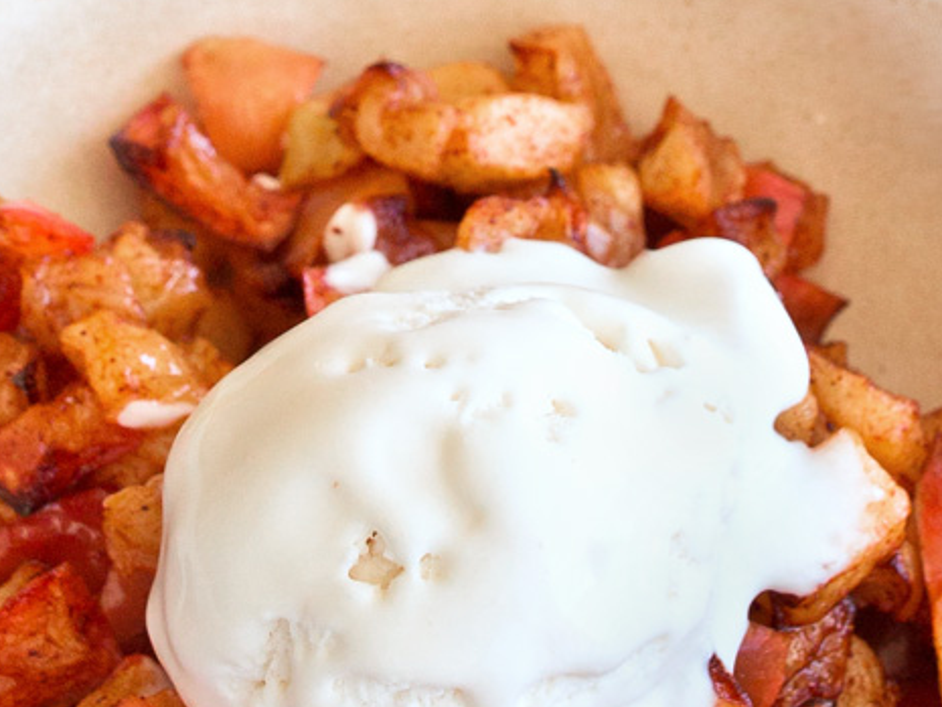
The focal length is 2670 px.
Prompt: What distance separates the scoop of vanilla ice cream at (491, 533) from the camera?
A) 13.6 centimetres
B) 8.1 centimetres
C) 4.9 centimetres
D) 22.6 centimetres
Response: D

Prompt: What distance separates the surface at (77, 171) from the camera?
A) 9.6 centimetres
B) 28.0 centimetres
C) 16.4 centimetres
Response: B

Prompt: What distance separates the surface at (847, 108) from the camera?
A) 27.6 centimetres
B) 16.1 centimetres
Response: A

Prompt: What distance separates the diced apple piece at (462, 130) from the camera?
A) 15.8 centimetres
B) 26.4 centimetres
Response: B

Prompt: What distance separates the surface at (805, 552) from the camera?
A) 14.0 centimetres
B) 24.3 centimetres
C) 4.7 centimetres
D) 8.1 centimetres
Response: B

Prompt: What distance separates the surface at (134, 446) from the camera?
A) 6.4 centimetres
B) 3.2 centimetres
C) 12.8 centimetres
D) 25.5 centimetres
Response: D

